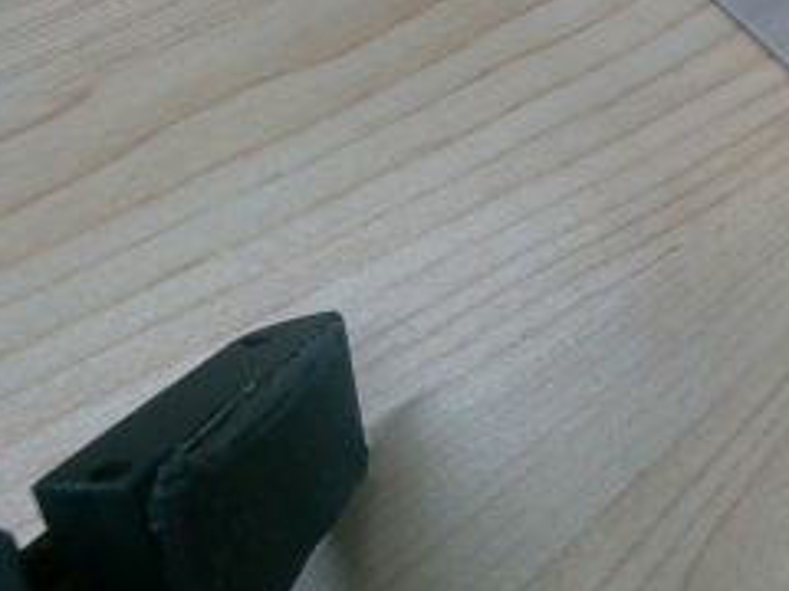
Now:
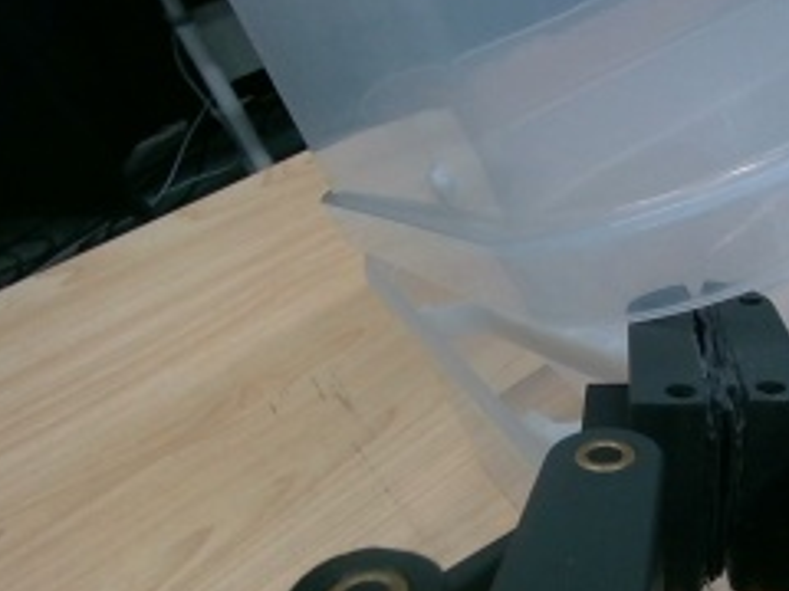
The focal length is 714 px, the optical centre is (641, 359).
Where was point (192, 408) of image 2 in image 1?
out of view
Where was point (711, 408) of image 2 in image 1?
on the gripper
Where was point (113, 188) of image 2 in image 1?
out of view
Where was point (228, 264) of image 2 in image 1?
out of view
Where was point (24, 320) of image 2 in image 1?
out of view
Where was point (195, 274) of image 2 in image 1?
out of view
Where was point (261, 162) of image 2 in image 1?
out of view
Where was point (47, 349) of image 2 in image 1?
out of view
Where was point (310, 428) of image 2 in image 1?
out of view
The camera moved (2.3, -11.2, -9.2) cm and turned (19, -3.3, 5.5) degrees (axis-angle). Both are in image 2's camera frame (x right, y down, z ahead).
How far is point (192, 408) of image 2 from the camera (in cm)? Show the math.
In image 1: out of view, so can't triangulate
Depth by eye ~ 32.1 cm
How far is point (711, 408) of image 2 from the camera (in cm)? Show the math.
In image 1: it moves with the camera, so can't triangulate
Depth by eye ~ 9.0 cm
